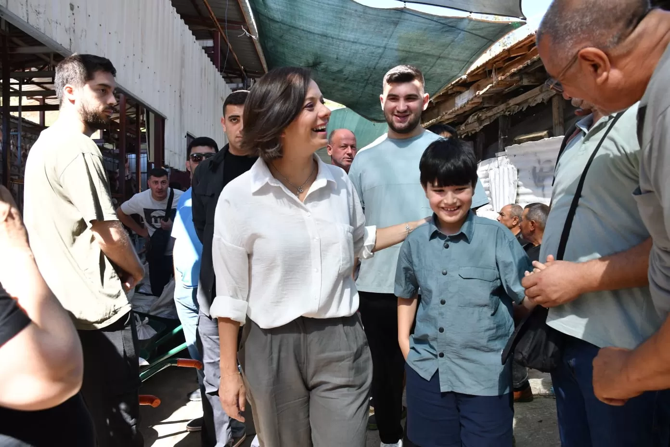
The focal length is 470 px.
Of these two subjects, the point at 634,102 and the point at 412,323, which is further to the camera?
the point at 412,323

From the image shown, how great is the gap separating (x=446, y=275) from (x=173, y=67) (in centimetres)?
731

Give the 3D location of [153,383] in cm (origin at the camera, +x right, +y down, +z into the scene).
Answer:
(-177, 156, 459)

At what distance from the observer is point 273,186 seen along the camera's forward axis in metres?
1.75

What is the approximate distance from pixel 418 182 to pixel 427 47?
4.08m

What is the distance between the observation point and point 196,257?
334 centimetres

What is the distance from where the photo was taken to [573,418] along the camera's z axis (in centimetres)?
172

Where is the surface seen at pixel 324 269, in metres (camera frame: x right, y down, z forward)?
(-0.04, 0.17, 1.74)

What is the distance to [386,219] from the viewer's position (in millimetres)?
2805

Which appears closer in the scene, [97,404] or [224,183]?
[97,404]

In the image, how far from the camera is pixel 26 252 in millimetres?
1104

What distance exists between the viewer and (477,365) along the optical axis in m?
2.04

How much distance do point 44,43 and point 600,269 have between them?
15.6ft

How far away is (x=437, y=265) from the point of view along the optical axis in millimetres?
2191

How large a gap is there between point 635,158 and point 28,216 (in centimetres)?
235

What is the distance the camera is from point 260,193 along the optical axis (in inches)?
68.4

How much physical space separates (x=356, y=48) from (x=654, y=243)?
5.80 metres

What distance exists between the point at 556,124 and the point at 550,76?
633 cm

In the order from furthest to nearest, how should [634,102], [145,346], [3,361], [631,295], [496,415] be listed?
1. [145,346]
2. [496,415]
3. [631,295]
4. [634,102]
5. [3,361]

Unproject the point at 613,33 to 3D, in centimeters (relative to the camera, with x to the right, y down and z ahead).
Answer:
(67, -45, 113)

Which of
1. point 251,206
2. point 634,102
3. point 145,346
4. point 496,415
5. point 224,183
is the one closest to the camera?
point 634,102

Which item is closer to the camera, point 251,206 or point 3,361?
point 3,361

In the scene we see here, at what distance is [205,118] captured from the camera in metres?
10.5
